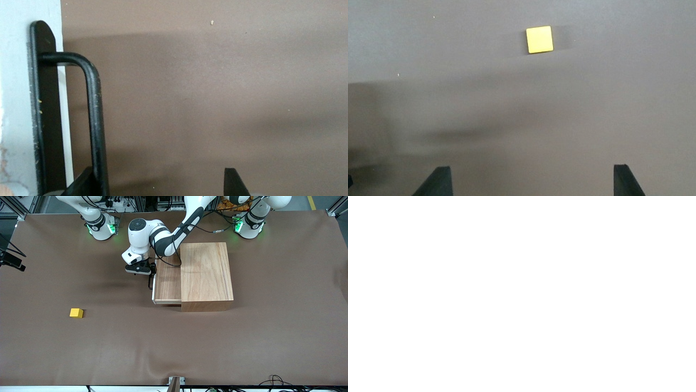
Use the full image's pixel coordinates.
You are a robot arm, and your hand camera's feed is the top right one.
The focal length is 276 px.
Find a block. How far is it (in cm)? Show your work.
Pixel: (539, 39)
Edges: (538, 27), (541, 52)
Apparent size = √((541 - 538)² + (52 - 27)²) = 25 px
Real size ≈ 5.3 cm
Depth = focal length × real size / apparent size = 276 × 5.3 / 25 = 58.5 cm
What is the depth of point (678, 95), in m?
0.63
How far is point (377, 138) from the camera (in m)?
0.64
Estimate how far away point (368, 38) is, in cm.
60.8
